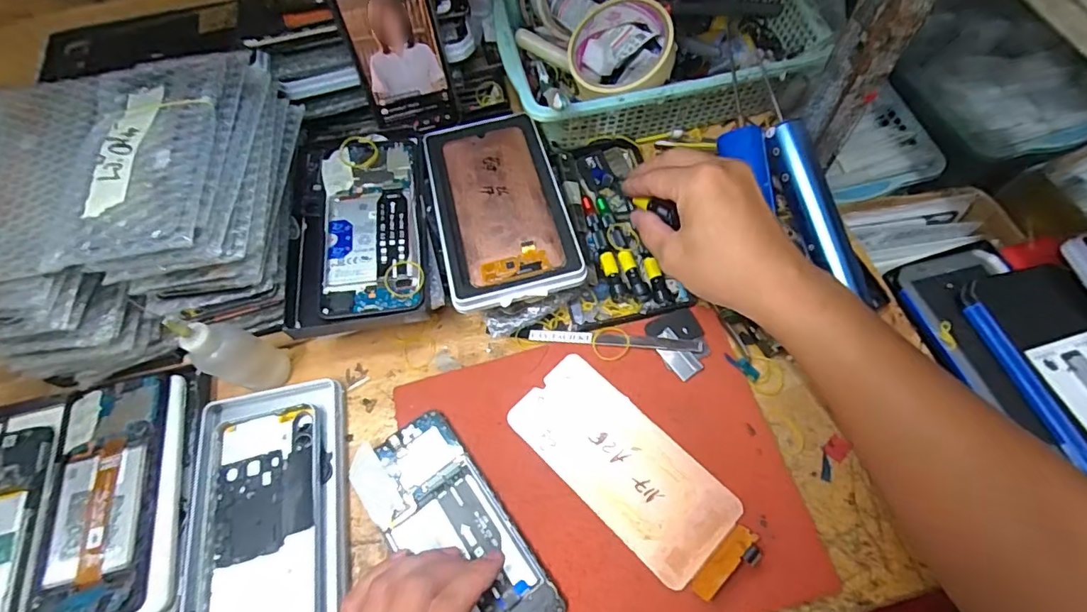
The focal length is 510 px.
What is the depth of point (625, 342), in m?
0.386
